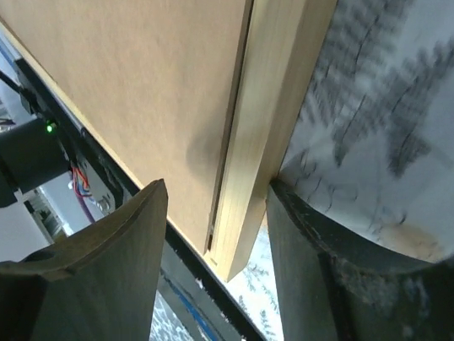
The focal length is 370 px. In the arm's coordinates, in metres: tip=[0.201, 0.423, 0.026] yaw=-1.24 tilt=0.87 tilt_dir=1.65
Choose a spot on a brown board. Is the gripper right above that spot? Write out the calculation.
Brown board: pixel (122, 8)
Going straight down, the gripper lands at: (225, 180)
Offset right in the picture ≈ -0.070 m
Offset up in the picture ≈ 0.054 m
Picture right, in the arm's axes = (cos(yaw), sin(yaw)) = (cos(-1.24), sin(-1.24)) = (0.325, -0.946)
Picture up, in the arm's axes = (-sin(yaw), cos(yaw)) = (0.946, 0.325)
Move = offset right × picture right + offset up × picture up = -0.070 × (0.325, -0.946) + 0.054 × (0.946, 0.325) = (0.028, 0.084) m
Goal = tip + move = (0.201, 0.423) + (0.028, 0.084) = (0.229, 0.507) m
Length of the move = √(0.028² + 0.084²) = 0.089 m
Lined up (within 0.02 m)? 0.089 ≥ 0.02, so no
